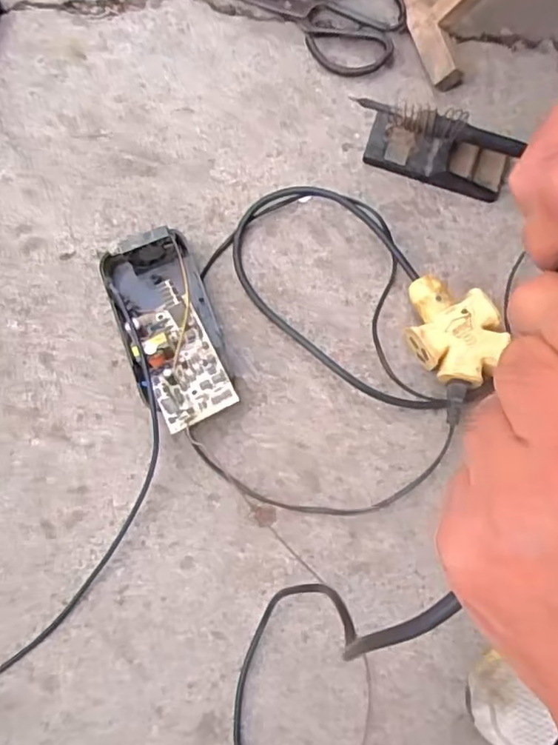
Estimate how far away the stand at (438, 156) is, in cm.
60.7
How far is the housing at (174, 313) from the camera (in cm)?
56.6
